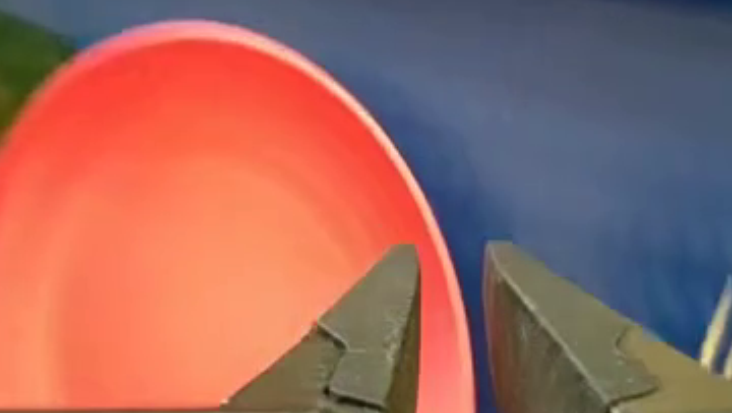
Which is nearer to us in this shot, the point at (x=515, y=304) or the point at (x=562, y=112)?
The point at (x=515, y=304).
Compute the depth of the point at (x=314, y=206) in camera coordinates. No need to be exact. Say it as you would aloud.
Twenty-six centimetres.
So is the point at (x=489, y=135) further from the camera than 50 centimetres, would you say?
Nope.
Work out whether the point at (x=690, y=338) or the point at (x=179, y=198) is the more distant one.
The point at (x=179, y=198).
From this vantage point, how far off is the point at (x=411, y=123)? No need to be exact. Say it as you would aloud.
Twenty-five centimetres.
